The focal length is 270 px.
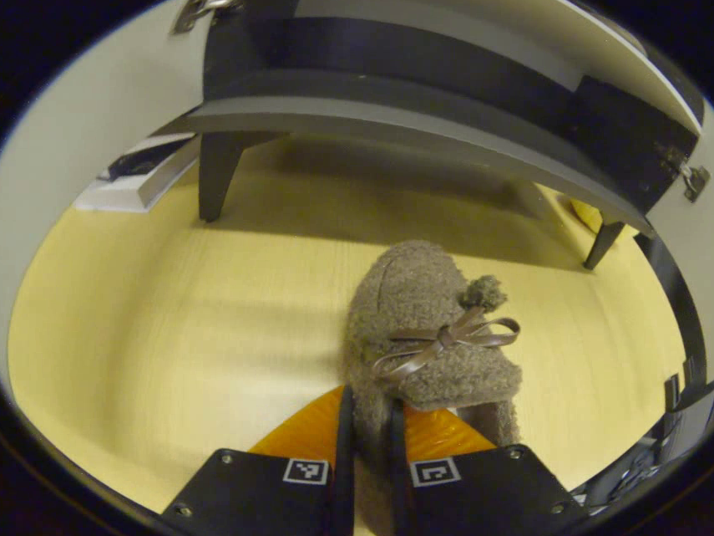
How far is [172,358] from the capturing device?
134mm

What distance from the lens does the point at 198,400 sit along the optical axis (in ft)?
0.402

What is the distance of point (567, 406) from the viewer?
0.487 ft

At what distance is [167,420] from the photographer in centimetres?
10.8
